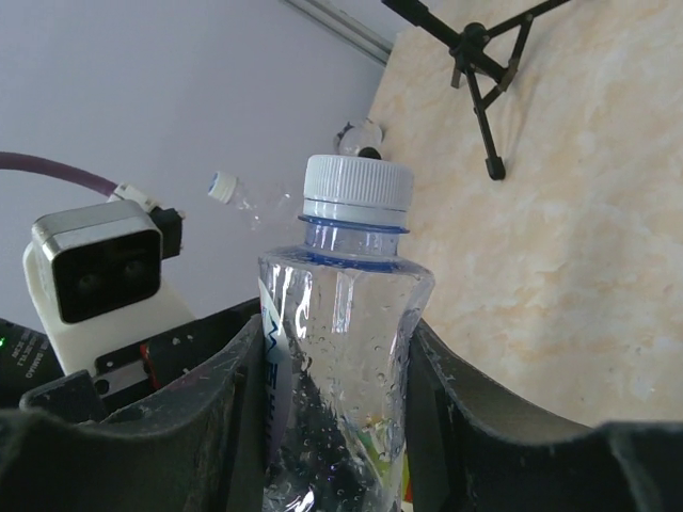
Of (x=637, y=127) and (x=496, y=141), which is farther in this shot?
(x=496, y=141)

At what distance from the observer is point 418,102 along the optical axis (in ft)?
2.07

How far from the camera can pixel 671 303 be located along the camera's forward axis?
25.5 cm

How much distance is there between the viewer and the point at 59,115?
2.110 ft

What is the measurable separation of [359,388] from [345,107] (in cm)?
77.0

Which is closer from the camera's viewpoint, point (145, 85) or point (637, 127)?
point (637, 127)

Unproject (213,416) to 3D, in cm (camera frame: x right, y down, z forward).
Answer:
(-2.1, 2.7, 7.7)

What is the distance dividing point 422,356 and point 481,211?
0.35m

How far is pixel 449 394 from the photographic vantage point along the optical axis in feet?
0.28

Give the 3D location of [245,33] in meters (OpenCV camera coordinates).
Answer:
(-0.153, -0.358, 0.745)

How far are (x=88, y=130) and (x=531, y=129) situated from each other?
0.59 meters

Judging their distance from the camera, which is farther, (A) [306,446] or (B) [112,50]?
(B) [112,50]

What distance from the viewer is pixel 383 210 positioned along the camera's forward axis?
0.12 m

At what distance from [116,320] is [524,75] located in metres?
0.42

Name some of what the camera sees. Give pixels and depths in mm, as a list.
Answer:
- white cap [356,189]: 121 mm
- bottle [344,309]: 115 mm

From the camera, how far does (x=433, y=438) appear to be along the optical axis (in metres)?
0.10

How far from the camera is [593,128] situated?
0.35 metres

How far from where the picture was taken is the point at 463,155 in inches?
19.27
